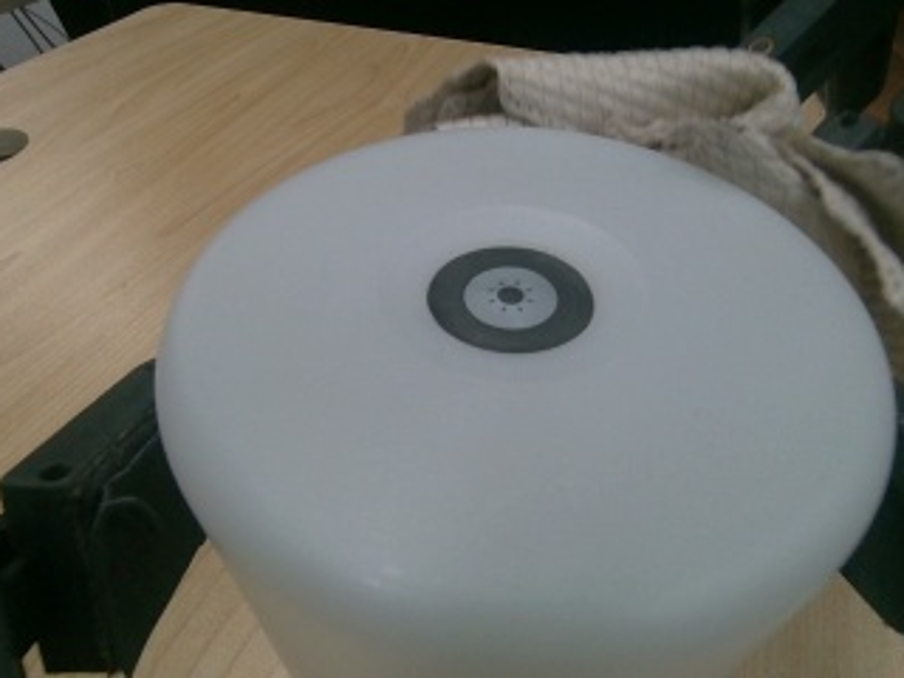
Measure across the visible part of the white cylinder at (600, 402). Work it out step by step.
Physical size ~ 7.4 cm
Edges: (156, 402), (894, 402)
Size in pixels = 894 - 156 = 738 px
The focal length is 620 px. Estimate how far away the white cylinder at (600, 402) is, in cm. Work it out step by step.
Distance = focal length * physical size / size in pixels = 620 * 7.4 / 738 = 6.2 cm
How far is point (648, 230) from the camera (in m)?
0.076
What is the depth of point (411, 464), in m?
0.053
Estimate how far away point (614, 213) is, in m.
0.078
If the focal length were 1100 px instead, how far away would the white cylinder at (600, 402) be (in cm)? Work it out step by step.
Distance = focal length * physical size / size in pixels = 1100 * 7.4 / 738 = 11.0 cm
